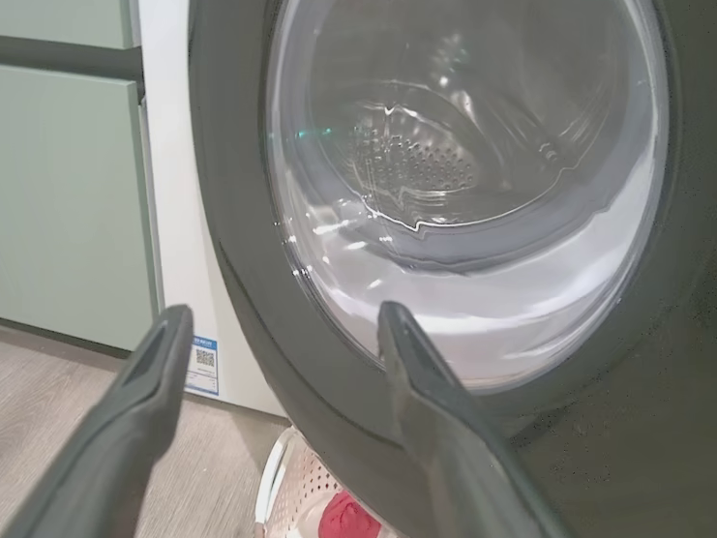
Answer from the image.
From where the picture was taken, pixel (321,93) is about 18.0 inches away.
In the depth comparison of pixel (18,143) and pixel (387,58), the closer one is pixel (387,58).
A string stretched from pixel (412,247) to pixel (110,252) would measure 14.7 inches.
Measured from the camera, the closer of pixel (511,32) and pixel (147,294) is pixel (511,32).
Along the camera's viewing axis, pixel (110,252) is 22.6 inches out.
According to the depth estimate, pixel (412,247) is 20.7 inches from the camera.
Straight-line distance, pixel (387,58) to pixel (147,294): 16.4 inches.
